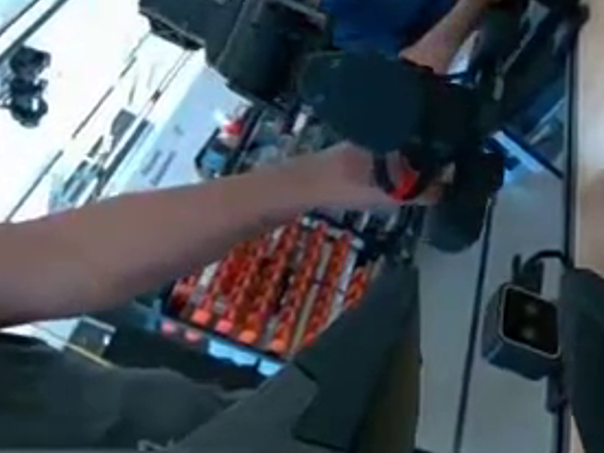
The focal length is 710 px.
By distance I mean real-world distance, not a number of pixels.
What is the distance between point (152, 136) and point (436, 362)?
2422 millimetres

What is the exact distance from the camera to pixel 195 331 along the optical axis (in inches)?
139.87

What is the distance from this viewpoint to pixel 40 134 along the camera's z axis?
4450mm

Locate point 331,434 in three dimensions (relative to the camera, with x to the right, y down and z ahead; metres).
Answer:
(0.003, 0.017, 0.061)

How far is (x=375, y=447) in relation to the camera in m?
0.065

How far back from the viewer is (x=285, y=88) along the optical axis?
16.27 inches

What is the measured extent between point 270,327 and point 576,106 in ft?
10.057

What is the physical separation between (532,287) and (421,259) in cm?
338.2

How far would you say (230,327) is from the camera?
3.562 m

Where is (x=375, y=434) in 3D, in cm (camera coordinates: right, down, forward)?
(0.7, 1.9, 6.5)

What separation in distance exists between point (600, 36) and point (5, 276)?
512 mm

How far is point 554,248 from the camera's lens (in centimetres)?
50.5

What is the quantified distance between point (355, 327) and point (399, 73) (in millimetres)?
302

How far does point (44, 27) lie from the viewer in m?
3.622

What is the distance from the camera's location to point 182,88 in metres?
4.427

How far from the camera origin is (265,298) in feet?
11.836

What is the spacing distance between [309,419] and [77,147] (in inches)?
184.55

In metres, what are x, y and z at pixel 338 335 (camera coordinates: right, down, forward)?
(0.004, 0.012, 0.082)
